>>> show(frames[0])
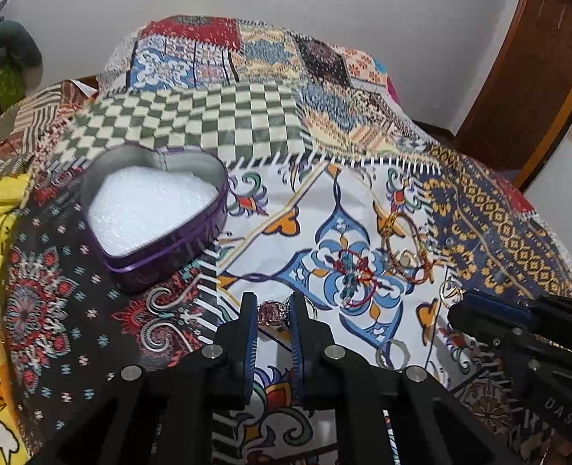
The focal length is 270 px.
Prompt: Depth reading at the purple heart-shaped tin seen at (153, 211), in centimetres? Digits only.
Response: 14.7

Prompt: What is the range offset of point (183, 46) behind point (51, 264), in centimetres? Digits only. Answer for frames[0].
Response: 29.7

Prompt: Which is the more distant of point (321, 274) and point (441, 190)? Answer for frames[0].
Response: point (441, 190)

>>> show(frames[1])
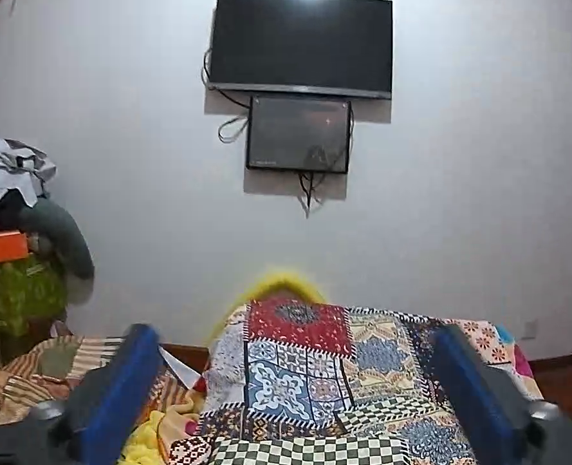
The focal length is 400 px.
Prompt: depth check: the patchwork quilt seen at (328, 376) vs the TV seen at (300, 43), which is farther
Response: TV

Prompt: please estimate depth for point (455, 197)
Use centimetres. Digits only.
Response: 160.8

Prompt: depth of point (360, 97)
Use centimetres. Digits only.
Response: 148.8

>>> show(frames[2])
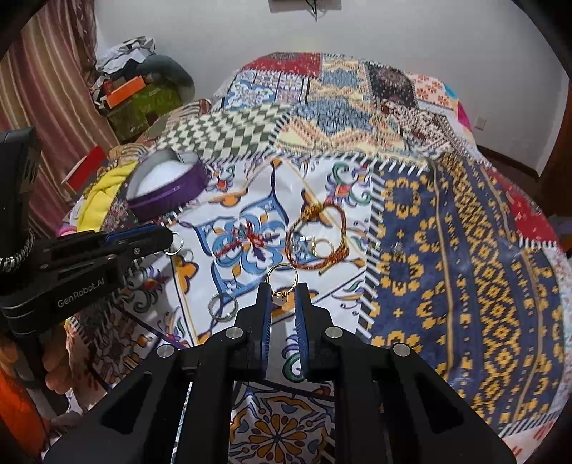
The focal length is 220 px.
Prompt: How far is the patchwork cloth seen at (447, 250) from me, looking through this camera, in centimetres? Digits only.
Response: 13.9

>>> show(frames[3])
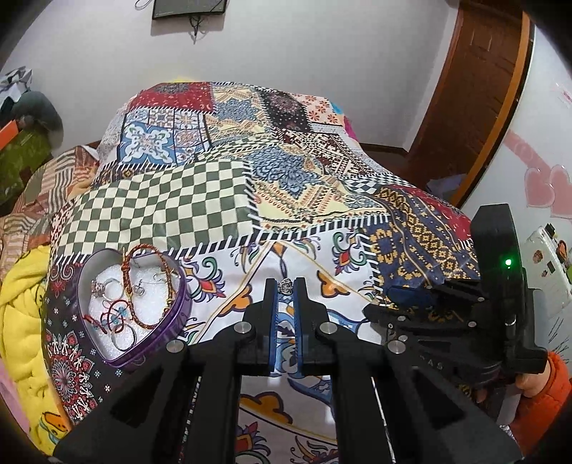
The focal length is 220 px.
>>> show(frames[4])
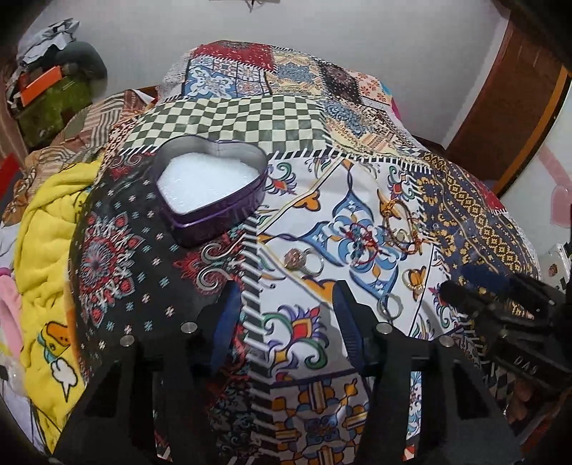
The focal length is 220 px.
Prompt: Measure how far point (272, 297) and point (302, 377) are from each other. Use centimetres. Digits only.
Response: 5.5

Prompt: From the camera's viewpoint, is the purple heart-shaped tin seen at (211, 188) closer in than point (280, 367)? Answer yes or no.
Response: no

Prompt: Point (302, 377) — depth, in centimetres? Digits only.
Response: 10.5

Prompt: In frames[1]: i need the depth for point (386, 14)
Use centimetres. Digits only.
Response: 142.5

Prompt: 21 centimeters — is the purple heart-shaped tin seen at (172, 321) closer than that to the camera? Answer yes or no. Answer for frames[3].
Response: yes

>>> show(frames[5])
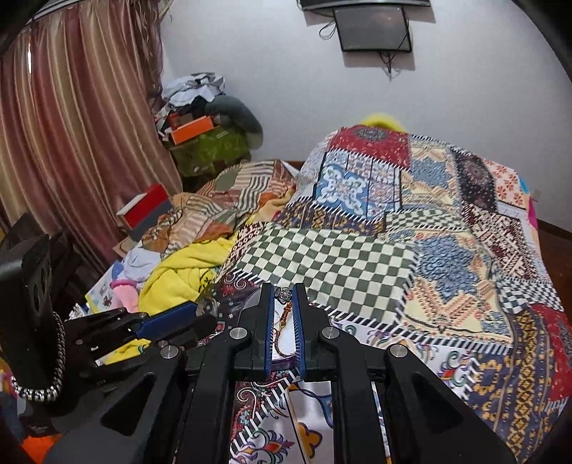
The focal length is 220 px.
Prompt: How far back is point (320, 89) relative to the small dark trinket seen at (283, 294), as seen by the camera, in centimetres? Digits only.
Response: 88.7

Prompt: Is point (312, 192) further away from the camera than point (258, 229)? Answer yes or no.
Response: yes

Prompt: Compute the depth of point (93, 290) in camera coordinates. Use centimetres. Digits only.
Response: 65.2

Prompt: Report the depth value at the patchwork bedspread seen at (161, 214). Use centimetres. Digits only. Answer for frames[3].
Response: 20.0

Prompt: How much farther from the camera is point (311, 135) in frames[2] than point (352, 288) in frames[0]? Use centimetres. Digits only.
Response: 6.9

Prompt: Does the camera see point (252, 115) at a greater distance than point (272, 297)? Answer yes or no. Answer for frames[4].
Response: yes

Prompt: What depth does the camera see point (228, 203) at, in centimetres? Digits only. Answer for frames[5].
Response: 92.2

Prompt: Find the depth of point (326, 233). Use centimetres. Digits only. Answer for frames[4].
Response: 18.1

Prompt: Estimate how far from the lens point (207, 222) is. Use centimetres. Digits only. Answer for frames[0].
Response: 14.9

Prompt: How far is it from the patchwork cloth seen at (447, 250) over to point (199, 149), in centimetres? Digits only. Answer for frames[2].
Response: 31.0

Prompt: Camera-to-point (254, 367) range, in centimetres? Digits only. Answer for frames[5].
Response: 6.4

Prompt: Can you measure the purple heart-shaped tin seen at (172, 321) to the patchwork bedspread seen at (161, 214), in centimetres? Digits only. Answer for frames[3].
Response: 11.6

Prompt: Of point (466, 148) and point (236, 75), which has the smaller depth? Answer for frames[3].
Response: point (236, 75)

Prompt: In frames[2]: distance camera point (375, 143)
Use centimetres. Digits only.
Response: 22.5

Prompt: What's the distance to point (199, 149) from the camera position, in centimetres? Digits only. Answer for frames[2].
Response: 27.7

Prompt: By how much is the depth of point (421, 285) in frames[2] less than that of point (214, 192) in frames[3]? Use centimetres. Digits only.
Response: 7.7

